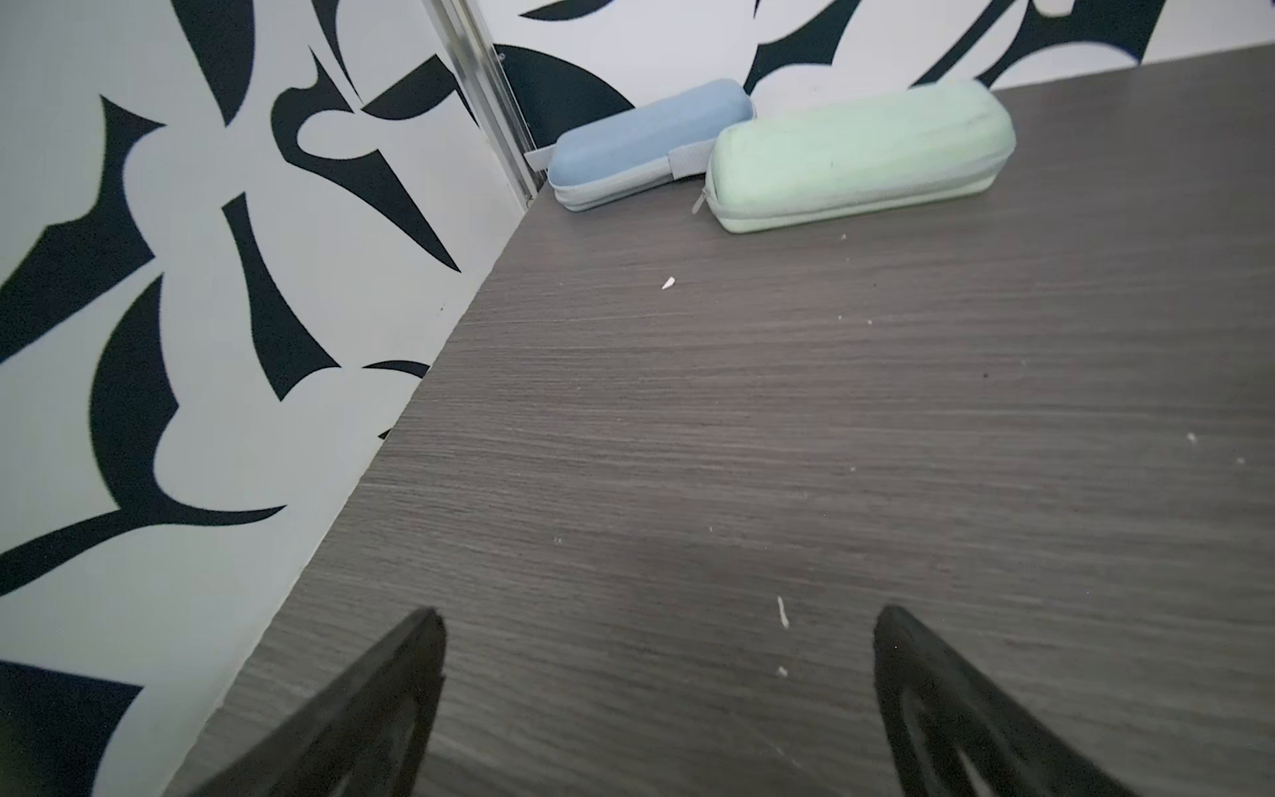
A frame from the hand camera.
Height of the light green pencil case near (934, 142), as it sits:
4 centimetres.
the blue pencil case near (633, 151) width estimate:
7 centimetres.
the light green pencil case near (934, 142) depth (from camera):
25 centimetres.
